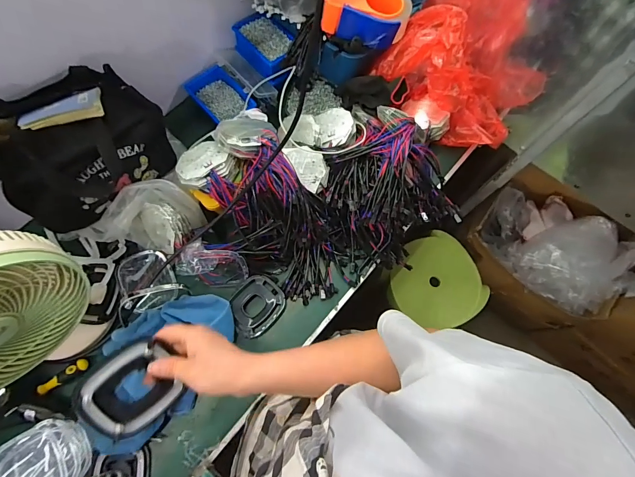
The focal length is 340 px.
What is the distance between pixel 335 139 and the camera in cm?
69.6

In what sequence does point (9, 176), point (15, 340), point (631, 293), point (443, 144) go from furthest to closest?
point (631, 293), point (443, 144), point (9, 176), point (15, 340)

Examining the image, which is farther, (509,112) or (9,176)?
(509,112)

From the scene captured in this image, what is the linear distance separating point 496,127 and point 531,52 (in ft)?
0.55

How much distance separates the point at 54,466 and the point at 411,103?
0.94m

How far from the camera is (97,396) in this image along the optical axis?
1.214 feet

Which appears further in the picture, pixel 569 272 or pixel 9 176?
pixel 569 272

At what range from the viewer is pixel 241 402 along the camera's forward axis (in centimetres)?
60.4

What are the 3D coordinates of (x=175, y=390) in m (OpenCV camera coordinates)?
(-0.170, 0.180, 0.400)

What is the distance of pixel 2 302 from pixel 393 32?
75.3 centimetres

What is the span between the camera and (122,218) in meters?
0.56

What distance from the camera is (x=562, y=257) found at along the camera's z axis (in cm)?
106.5

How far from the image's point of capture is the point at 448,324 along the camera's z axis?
3.207 ft

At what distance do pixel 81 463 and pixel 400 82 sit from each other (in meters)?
0.89

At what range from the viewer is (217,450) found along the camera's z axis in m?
0.59

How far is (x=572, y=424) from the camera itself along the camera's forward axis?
0.503ft

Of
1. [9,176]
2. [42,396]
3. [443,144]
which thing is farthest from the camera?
[443,144]

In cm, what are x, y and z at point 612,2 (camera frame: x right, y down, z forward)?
(88.5, -70.7, 100.9)

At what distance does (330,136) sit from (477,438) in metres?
0.62

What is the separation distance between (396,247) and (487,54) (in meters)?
0.48

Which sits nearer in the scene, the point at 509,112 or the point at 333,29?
the point at 333,29

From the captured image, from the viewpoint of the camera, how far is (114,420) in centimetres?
37.6

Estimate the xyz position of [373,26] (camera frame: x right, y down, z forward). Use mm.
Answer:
(107, -405, 644)
